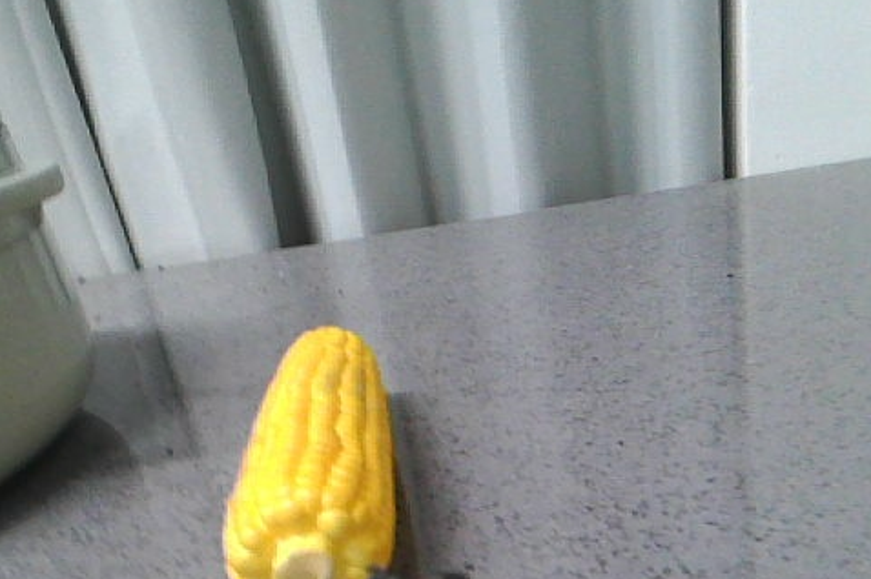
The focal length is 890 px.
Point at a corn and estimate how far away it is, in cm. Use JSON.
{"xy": [310, 505], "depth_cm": 24.0}
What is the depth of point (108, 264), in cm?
70.1
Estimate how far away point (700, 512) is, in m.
0.280
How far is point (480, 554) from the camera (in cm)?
28.0
